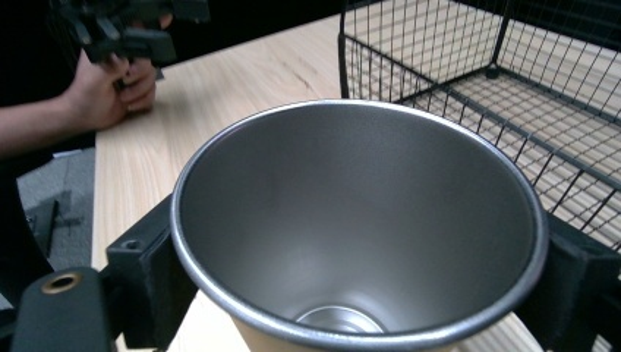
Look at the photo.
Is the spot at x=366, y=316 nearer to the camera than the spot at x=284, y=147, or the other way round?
the spot at x=284, y=147
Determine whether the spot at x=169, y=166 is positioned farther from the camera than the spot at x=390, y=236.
yes
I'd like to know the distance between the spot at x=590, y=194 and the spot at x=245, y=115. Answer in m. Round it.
around 0.33 m
